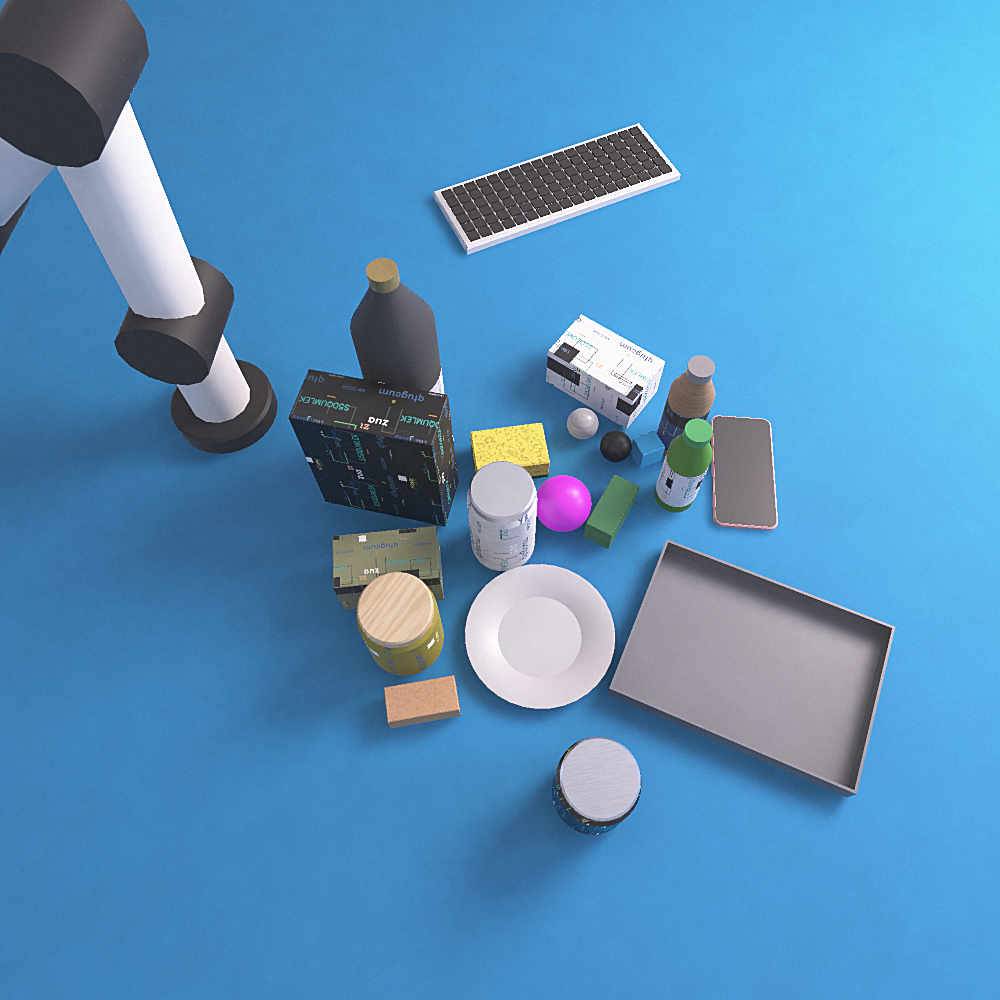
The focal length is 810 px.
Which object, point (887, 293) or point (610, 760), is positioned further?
point (887, 293)

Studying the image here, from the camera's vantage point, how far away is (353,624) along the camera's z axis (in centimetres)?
93.1

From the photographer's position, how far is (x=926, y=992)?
0.758 meters

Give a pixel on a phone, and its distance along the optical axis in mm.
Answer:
(743,473), 1006 mm

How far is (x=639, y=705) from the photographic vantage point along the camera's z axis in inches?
34.40

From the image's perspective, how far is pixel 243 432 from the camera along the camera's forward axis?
3.326 feet

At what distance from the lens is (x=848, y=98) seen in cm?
133.8

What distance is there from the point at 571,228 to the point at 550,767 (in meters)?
0.777

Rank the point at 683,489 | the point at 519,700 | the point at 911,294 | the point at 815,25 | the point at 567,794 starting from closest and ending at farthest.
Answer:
the point at 567,794 → the point at 519,700 → the point at 683,489 → the point at 911,294 → the point at 815,25

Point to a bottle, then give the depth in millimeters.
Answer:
[687,399], 919 millimeters

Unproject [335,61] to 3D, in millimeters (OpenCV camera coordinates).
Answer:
(-284, -757, 1399)

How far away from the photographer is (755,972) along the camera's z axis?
767mm

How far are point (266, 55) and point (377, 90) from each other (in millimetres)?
222

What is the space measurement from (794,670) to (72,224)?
1.194 m

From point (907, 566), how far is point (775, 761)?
298 millimetres

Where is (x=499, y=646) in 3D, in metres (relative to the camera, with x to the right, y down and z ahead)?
(-0.001, 0.165, 0.912)

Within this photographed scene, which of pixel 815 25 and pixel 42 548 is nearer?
pixel 42 548

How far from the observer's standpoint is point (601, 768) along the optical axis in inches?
29.65

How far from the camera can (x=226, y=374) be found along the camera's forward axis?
37.90 inches
